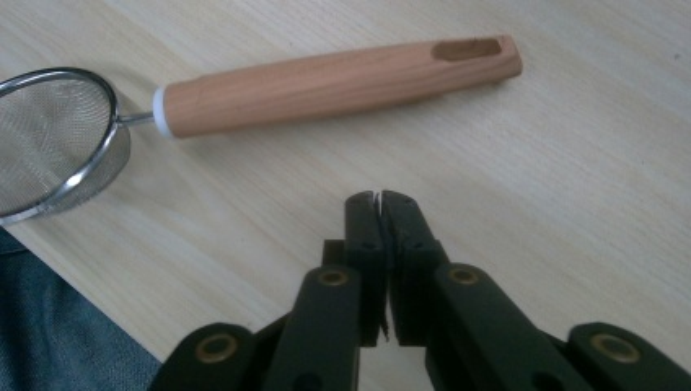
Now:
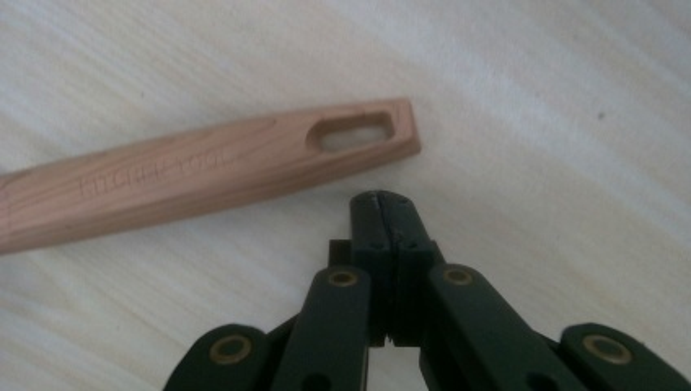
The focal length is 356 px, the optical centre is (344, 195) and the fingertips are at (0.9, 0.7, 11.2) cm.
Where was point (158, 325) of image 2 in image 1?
[278, 237]
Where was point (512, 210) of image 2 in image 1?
[598, 138]
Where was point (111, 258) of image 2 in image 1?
[245, 176]
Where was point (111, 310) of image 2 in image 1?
[239, 222]
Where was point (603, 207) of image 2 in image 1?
[684, 137]
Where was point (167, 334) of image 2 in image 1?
[284, 247]
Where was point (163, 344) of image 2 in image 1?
[280, 256]
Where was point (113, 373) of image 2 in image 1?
[232, 283]
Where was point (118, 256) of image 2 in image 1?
[251, 175]
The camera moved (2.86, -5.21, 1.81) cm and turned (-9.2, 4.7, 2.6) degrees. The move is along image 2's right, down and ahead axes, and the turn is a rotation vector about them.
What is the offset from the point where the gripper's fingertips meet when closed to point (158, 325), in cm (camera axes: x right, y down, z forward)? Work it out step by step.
In image 1: (278, 237)
Lens distortion: small
Corrected for the turn = (278, 237) rotated by (9.2, -4.7, -2.6) degrees = (248, 184)
Parallax in y = 184 - 325 = -141 px
Pixels from centre = 184 - 195 = -11 px
Depth = (focal length · move down - pixels from centre · move ahead) / parallax = (356 · (-5.21) - (-11) · 1.81) / (-141) = (-1854.76 - (-19.91)) / (-141) = -1834.85 / (-141) = 13.0 cm
Right of the camera = (x - centre x) · depth / focal length = (158 - 344) · 13.0 / 356 = -6.8 cm
Down from the camera = (y - centre y) · depth / focal length = (325 - 195) · 13.0 / 356 = 4.7 cm
Offset = (right, down, depth) - fingertips = (-6.8, 4.7, 13.0) - (0.9, 0.7, 11.2) = (-7.7, 4.0, 1.8) cm
Between the fingers? no
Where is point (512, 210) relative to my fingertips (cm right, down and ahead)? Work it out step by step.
In image 1: (598, 138)
Lens distortion: small
Corrected for the turn = (598, 138) rotated by (9.2, -4.7, -2.6) degrees = (561, 71)
Parallax in y = 71 - 210 = -139 px
Pixels from centre = 71 - 195 = -124 px
Depth = (focal length · move down - pixels from centre · move ahead) / parallax = (356 · (-5.21) - (-124) · 1.81) / (-139) = (-1854.76 - (-224.44)) / (-139) = -1630.32 / (-139) = 11.7 cm
Right of the camera = (x - centre x) · depth / focal length = (512 - 344) · 11.7 / 356 = 5.5 cm
Down from the camera = (y - centre y) · depth / focal length = (210 - 195) · 11.7 / 356 = 0.5 cm
Offset = (right, down, depth) - fingertips = (5.5, 0.5, 11.7) - (0.9, 0.7, 11.2) = (4.6, -0.2, 0.5) cm
Between the fingers? maybe
